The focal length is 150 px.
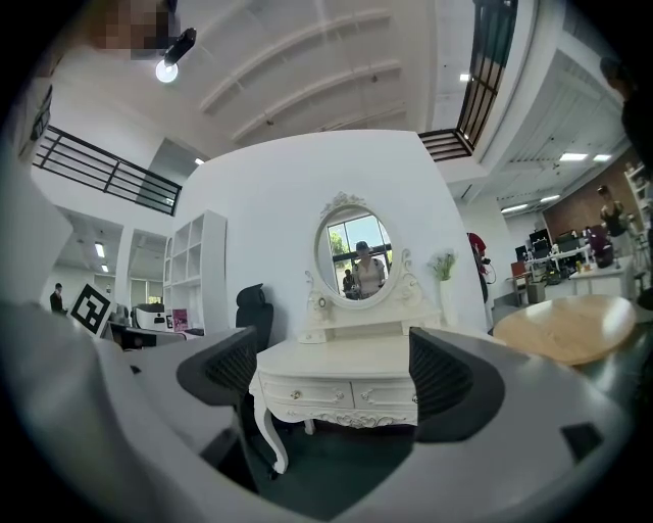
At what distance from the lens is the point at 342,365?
0.472m

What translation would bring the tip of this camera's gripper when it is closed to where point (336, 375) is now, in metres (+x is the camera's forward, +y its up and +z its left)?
(0.311, -0.320, -0.030)

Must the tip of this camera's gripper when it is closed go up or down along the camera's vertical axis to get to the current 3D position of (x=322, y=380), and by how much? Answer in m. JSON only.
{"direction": "down", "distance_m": 0.357}

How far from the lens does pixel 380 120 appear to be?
3490mm

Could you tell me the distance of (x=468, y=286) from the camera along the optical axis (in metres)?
0.668

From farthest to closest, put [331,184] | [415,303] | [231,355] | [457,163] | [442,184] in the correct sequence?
[457,163] → [331,184] → [442,184] → [415,303] → [231,355]

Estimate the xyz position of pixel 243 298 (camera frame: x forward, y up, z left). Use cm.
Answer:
(103.6, -30.8, 63.3)

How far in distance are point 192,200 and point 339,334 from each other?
2974 millimetres

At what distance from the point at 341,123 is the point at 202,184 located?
418.1 centimetres

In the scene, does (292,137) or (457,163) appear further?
(457,163)

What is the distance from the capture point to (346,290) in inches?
36.14

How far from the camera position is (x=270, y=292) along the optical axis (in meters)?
1.098

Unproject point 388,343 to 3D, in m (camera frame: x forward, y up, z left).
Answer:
(0.589, -0.372, -0.254)

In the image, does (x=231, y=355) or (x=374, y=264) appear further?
(x=374, y=264)

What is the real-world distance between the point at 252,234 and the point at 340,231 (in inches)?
31.18

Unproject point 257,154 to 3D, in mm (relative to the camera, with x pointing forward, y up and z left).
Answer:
(1515, 1192, 831)

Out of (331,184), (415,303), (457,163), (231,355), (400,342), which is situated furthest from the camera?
(457,163)

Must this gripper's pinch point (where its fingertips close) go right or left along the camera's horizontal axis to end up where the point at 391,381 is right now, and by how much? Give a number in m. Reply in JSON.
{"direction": "right", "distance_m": 0.194}

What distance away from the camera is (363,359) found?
497mm

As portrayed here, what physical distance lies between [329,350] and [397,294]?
1.461 ft

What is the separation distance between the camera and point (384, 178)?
3.065 ft

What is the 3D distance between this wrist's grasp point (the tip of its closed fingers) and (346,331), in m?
0.795

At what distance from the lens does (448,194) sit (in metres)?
0.779

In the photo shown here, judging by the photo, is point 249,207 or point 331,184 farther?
point 249,207

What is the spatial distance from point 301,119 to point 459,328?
600.1cm

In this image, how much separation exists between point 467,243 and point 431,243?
8.94 inches

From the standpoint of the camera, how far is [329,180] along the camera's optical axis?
1076mm
